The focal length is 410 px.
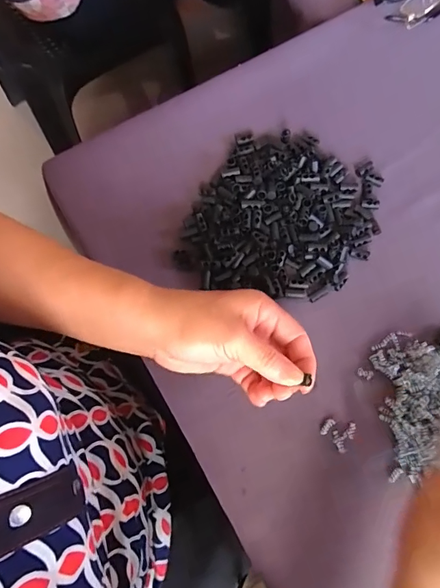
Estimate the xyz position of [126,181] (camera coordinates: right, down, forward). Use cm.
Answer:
(-9.3, -11.4, 42.0)

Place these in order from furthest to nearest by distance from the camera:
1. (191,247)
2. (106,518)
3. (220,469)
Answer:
(191,247)
(220,469)
(106,518)

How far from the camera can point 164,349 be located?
0.290 m

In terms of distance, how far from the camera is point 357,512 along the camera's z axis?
1.100 ft

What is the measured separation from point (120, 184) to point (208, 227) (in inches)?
4.15

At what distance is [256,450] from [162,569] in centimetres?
16.4

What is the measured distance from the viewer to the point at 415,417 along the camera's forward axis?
0.340 meters

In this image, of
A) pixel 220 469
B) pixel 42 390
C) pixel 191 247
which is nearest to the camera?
pixel 42 390

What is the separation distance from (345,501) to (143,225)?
1.009 feet

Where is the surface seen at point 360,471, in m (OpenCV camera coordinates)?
(0.119, 0.148, 0.341)

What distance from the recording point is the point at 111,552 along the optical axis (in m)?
0.317

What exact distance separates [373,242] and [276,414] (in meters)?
0.185

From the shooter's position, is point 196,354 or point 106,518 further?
point 106,518

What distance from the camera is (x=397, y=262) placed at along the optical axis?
382mm

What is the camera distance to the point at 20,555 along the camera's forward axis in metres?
0.228

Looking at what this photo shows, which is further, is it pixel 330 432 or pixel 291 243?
pixel 291 243

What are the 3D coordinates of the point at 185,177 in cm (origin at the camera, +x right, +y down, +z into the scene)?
(-3.3, -11.7, 41.6)

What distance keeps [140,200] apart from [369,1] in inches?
13.90

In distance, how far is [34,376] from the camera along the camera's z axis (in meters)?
0.275

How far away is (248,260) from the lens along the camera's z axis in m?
0.384

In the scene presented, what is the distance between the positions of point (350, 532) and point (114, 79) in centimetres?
83.1

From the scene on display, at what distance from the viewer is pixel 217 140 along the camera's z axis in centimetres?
41.9

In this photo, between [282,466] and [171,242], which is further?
[171,242]
